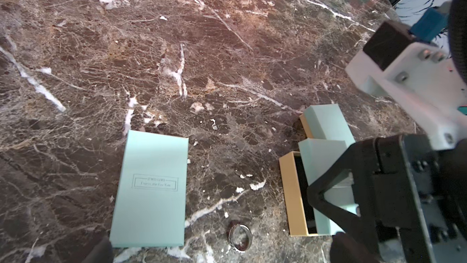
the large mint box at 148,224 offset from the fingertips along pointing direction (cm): 5.0
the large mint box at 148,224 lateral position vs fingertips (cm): left by 5.1
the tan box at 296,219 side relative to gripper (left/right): right
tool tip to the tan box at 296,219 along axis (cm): 9.5
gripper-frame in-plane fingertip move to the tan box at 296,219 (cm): right by 7.8, down by 10.0
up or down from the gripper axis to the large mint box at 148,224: down
